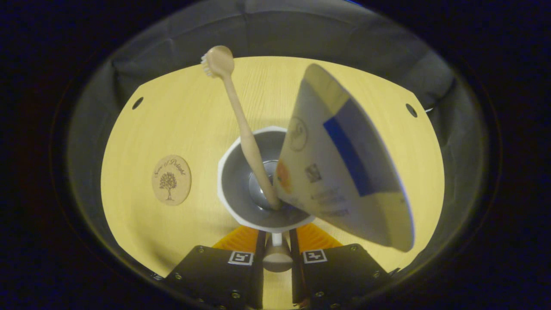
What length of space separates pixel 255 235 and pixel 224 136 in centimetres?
16.6

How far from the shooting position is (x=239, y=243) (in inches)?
3.26

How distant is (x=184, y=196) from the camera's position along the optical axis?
0.17 meters

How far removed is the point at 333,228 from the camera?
0.16 meters

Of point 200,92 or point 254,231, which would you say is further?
point 200,92

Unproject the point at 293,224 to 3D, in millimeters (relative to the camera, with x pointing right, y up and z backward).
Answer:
(12, -53, -87)

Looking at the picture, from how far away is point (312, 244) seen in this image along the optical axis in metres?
0.08

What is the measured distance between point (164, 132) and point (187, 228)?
20.8cm

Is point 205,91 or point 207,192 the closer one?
point 207,192

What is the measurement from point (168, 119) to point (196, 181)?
0.17 meters

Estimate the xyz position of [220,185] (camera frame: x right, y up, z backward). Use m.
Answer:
(-0.040, -0.022, -0.092)

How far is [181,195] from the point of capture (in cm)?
16.9

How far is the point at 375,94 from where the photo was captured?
0.24 m

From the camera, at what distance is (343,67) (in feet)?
0.90

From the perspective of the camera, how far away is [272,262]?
2.50 inches

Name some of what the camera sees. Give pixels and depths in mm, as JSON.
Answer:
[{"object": "tabletop", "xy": [189, 112], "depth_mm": 219}]

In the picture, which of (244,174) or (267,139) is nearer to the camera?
(267,139)

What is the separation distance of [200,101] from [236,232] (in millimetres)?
268
